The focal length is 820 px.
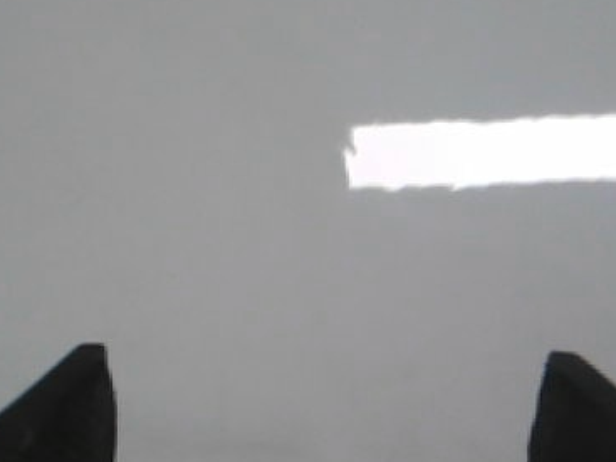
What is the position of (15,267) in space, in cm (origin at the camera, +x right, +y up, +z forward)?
(-7.9, -1.0, 23.0)

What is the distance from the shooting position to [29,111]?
246 millimetres

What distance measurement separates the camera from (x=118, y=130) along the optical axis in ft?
0.804

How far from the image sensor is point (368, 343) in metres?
0.226

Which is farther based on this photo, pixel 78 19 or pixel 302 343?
pixel 78 19

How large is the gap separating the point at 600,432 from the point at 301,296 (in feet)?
0.459

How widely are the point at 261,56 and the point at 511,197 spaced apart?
88 millimetres

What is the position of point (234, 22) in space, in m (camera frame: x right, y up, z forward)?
(-0.023, 0.066, 0.258)

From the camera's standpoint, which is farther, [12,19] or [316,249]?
[12,19]

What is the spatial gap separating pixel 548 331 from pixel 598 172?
5.2cm

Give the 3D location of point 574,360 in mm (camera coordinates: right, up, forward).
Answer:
(36, -17, 112)

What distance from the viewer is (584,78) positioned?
0.846 ft

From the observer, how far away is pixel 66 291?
0.228 metres

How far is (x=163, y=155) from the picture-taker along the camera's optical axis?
0.243 m

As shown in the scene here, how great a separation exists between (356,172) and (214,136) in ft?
0.144

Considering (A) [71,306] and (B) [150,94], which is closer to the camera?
(A) [71,306]

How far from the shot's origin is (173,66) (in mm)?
252

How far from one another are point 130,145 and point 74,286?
0.044m

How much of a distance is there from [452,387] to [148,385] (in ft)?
0.262

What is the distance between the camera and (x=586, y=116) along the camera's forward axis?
25.3cm

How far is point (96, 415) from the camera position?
106mm
